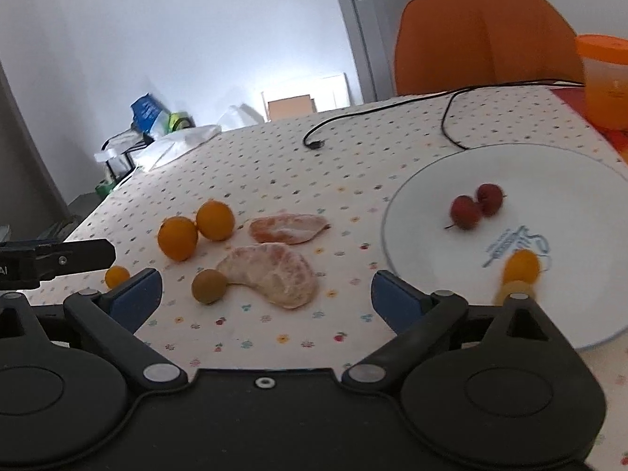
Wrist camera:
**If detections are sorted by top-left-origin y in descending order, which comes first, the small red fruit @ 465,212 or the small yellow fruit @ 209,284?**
the small yellow fruit

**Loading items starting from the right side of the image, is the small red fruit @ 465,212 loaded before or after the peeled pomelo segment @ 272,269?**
before

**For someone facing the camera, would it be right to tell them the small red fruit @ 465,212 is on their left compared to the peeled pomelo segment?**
yes

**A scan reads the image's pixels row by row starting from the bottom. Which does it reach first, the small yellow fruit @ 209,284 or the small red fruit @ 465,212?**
the small yellow fruit

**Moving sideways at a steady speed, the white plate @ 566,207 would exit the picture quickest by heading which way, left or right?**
right

